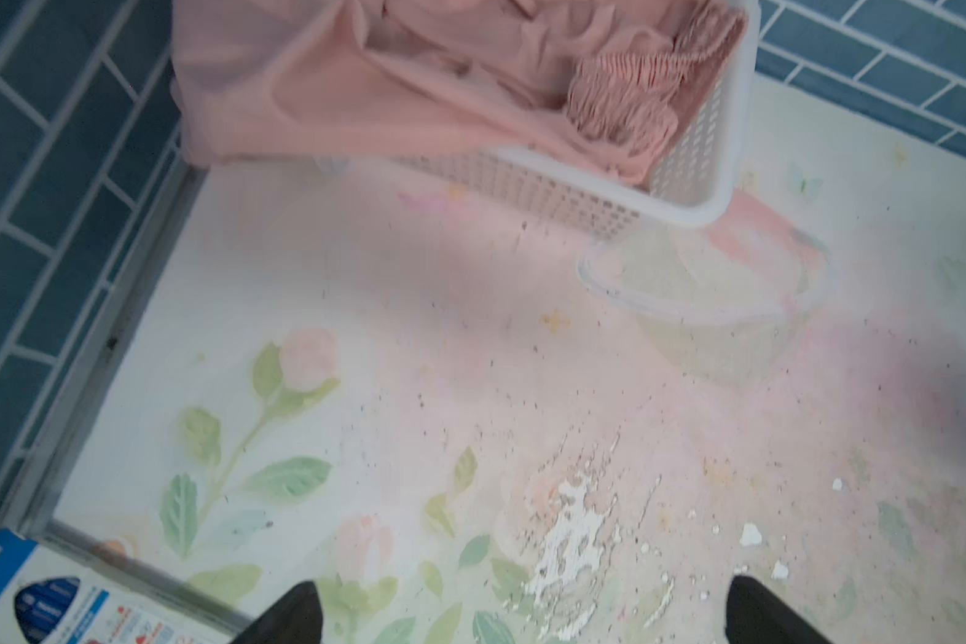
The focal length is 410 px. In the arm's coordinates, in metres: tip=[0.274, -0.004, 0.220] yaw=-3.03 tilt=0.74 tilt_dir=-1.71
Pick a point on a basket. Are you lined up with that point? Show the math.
Basket: pixel (519, 187)
Where the gripper would land, going straight down: (451, 511)
Offset right in the image ≈ 0.040 m
Offset up in the image ≈ 0.219 m
Image right, in the arm's axes = (cos(yaw), sin(yaw)) = (cos(-3.03), sin(-3.03)) = (-0.994, -0.111)
Image up, in the arm's axes = (-sin(yaw), cos(yaw)) = (0.111, -0.994)
Move = offset right * image right + offset up * image up = 0.040 * (-0.994, -0.111) + 0.219 * (0.111, -0.994) = (-0.015, -0.222) m
Target = tip + move = (0.274, -0.004) + (-0.015, -0.222) = (0.259, -0.226) m
Length of the move = sqrt((-0.015)^2 + (-0.222)^2) = 0.223 m
Lined up (within 0.02 m)? 0.223 >= 0.02, so no
